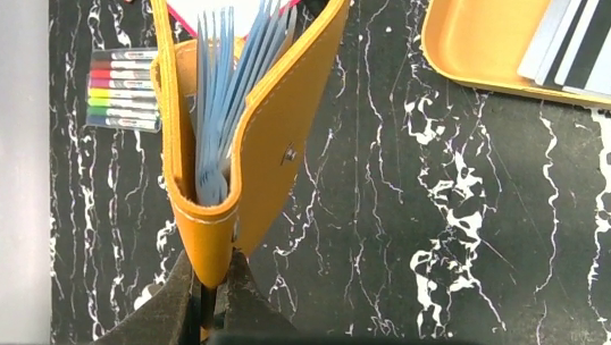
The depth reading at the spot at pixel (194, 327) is 8.7cm.
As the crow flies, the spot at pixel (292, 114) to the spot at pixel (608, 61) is 31.9cm.
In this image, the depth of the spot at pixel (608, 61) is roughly 36.0cm.
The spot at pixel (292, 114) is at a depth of 12.0cm.
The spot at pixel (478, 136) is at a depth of 42.4cm.
